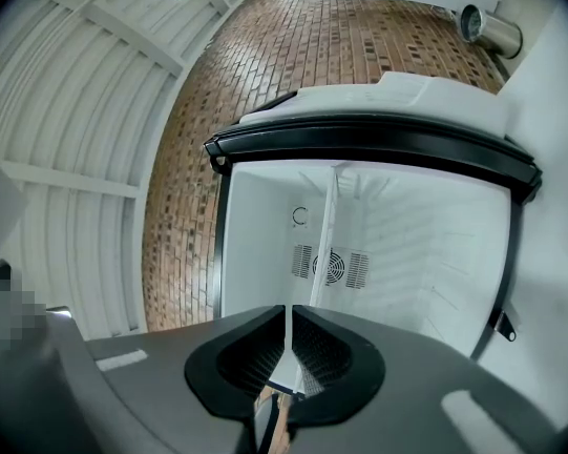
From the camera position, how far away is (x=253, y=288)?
32.1cm

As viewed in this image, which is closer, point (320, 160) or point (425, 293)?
point (320, 160)

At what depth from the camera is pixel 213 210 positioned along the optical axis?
74.7cm

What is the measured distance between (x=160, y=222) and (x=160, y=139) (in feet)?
2.49

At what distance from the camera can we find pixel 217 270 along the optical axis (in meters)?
0.26

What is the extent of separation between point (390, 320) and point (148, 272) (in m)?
1.51

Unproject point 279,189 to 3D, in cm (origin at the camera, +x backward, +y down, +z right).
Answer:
(-36.0, -8.6, -1.0)

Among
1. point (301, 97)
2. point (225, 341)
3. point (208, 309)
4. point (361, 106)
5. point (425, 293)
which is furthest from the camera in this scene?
point (208, 309)

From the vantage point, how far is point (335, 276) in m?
0.38

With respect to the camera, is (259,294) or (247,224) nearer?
(247,224)

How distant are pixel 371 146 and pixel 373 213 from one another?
0.25 meters

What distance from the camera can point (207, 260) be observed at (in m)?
0.75

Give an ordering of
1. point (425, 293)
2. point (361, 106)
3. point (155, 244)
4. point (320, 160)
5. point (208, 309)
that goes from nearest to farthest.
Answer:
point (361, 106) < point (320, 160) < point (425, 293) < point (208, 309) < point (155, 244)

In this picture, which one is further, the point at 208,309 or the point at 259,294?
the point at 208,309

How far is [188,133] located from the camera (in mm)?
885

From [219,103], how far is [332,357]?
117.6 cm

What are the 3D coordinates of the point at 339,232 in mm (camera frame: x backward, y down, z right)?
(-383, 14, 139)

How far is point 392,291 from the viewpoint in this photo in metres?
0.33

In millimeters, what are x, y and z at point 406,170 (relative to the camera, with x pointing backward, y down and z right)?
(-151, -66, 142)

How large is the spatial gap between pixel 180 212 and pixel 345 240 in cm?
91.7

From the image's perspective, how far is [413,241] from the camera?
0.31 meters

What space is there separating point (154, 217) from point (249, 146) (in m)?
1.19

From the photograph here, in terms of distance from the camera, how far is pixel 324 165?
0.621ft
